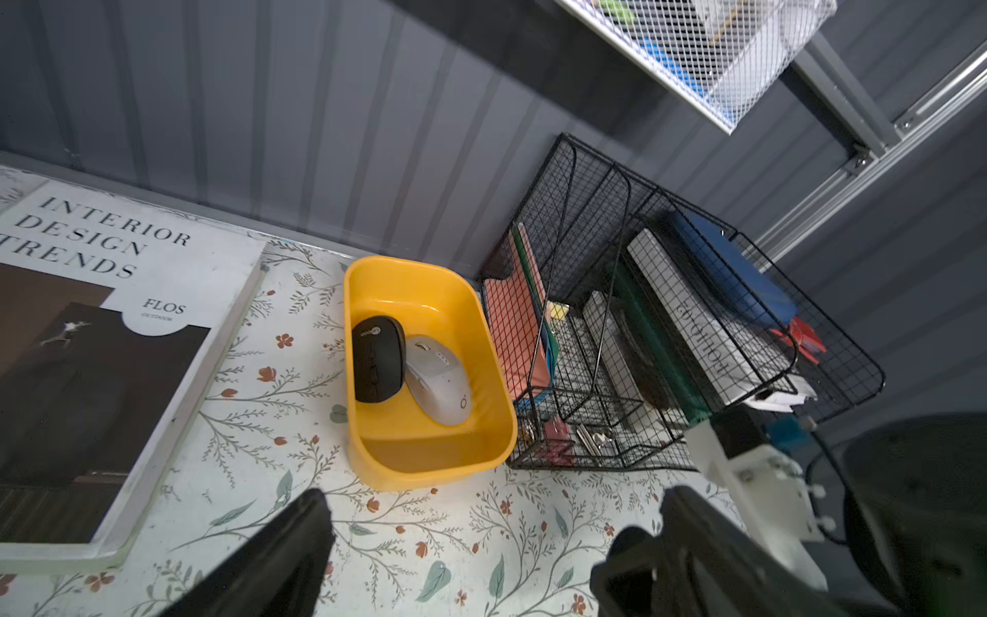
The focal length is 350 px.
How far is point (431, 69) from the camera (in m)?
0.38
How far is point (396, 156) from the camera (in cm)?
43.9
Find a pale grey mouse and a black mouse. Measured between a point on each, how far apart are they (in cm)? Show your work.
Pale grey mouse: pixel (441, 382), depth ≈ 37.2 cm
Black mouse: pixel (376, 361), depth ≈ 34.8 cm
Gap in the image plane ≈ 6.6 cm
Depth gap = 37.2 − 34.8 = 2.4 cm
Straight-line distance = √(gap in the image plane² + depth gap²) = √(6.6² + 2.4²) = 7.0 cm
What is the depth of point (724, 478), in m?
0.21
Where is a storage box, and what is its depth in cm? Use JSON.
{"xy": [426, 448], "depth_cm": 35.6}
